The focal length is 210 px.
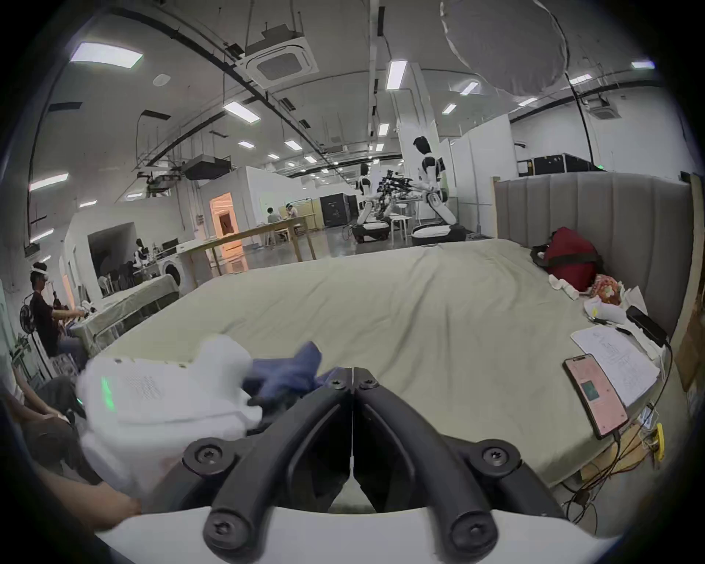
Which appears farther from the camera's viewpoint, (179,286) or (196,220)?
(196,220)

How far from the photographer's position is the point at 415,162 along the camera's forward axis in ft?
16.681

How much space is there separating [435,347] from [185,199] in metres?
8.988

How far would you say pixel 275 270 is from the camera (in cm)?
119.2

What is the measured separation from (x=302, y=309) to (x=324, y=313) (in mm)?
87

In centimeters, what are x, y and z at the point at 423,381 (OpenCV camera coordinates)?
(11.1, 15.5, 29.0)

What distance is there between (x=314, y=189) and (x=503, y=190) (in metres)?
7.849

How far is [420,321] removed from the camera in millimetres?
448

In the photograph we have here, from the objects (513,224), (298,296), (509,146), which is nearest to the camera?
(298,296)

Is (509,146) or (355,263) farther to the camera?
(509,146)

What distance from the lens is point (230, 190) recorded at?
6299 mm

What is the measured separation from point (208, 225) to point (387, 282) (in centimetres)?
865.0

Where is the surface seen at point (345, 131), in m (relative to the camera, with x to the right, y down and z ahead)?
(-0.281, -6.156, 7.066)

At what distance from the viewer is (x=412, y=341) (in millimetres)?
389

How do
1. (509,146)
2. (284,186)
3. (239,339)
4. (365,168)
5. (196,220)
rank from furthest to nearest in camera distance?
(284,186) → (196,220) → (365,168) → (509,146) → (239,339)

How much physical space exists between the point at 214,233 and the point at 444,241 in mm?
8027

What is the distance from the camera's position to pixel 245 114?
3.196 metres

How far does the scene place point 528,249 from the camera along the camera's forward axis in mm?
736

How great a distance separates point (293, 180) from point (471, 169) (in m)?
6.965

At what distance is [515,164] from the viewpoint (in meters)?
1.737

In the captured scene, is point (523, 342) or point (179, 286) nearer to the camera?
point (523, 342)

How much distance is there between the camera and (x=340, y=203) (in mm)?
7594

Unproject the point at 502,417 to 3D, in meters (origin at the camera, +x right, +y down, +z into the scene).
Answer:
(0.199, 0.179, 0.190)
